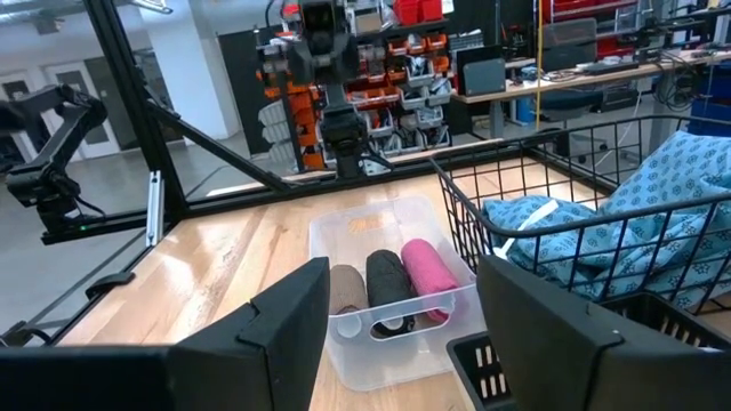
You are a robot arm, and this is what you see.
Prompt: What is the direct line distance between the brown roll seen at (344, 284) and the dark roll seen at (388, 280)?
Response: Roughly 0.043 metres.

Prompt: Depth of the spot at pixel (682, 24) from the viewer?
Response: The depth is 3.368 metres.

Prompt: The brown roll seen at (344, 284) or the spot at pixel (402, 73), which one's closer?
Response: The brown roll seen at (344, 284) is closer.

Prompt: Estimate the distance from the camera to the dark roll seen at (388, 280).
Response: I'd estimate 0.357 metres.

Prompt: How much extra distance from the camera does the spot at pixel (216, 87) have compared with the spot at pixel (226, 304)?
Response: About 3.698 metres.

